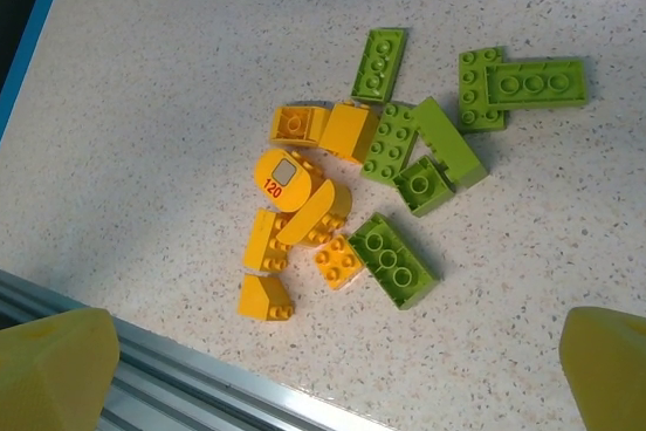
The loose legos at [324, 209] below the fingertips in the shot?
No.
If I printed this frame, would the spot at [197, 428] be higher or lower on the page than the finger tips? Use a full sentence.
The spot at [197, 428] is lower in the frame.
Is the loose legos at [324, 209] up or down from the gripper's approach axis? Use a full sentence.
In the tool frame, the vertical direction toward the loose legos at [324, 209] is down.
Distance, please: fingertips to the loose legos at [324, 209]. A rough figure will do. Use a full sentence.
Measured at the fingertips, my distance to the loose legos at [324, 209] is 25cm.
